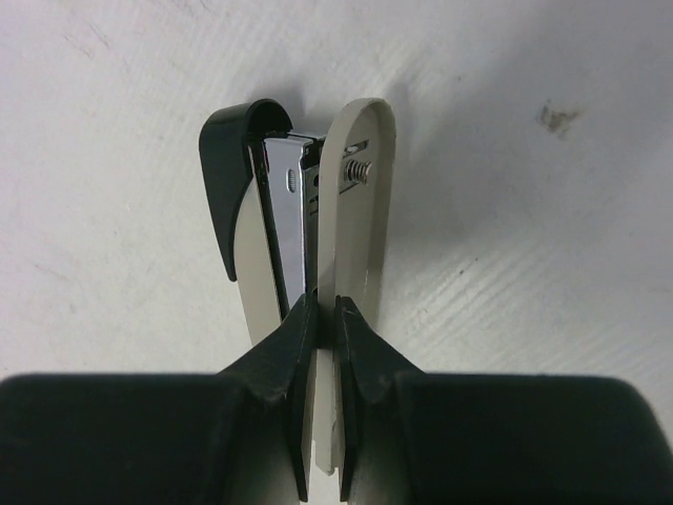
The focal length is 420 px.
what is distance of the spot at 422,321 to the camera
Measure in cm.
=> 17.6 cm.
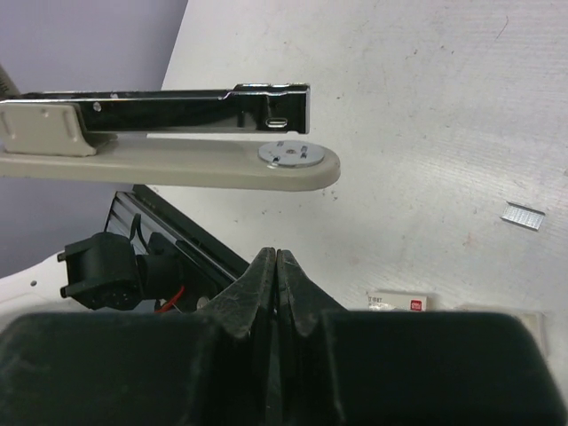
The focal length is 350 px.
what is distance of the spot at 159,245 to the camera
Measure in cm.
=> 55.9 cm.
